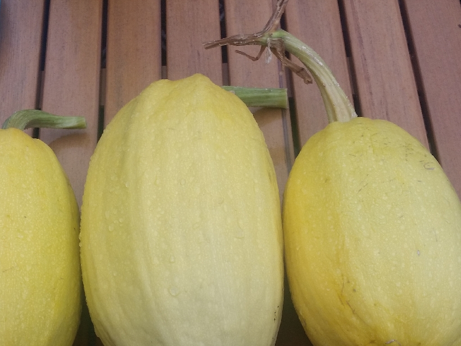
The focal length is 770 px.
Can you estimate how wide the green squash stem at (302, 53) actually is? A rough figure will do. 23 mm.
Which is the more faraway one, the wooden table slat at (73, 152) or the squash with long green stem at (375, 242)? The wooden table slat.
